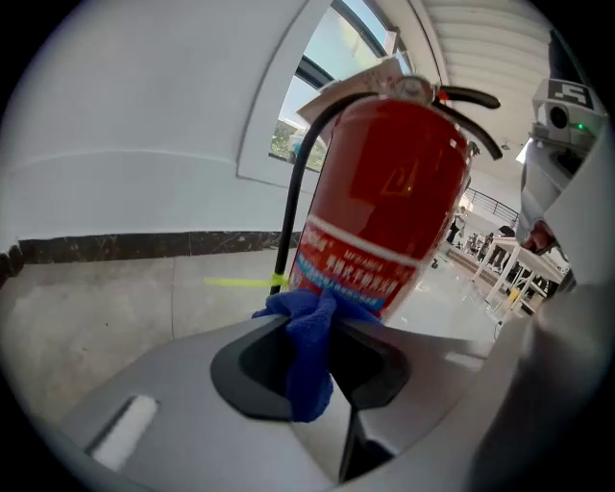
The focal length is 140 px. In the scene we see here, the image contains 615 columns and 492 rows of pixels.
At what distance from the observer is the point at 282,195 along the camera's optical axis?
575 mm

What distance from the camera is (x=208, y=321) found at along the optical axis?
0.273m

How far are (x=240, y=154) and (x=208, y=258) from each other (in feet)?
1.247

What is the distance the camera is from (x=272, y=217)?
0.595 meters

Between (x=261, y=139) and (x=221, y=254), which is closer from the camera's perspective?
(x=261, y=139)

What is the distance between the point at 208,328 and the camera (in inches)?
10.19

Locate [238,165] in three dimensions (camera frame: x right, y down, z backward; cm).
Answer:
(-22.0, -25.9, -41.8)

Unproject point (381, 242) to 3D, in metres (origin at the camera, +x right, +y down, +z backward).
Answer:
(0.050, -0.001, -0.088)

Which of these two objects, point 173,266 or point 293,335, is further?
point 173,266

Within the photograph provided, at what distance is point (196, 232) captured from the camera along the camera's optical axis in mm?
427

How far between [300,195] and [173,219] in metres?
0.495

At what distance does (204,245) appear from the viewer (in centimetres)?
46.3

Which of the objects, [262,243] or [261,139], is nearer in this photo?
[261,139]

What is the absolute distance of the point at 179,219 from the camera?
0.375 metres

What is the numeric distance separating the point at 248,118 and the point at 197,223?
384mm

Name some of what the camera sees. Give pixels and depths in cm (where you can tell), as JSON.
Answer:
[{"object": "soft cloth", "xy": [309, 371], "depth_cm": 7.6}, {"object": "extinguisher", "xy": [393, 192]}]

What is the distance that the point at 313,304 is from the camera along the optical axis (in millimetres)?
96

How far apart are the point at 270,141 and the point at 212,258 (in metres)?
0.466
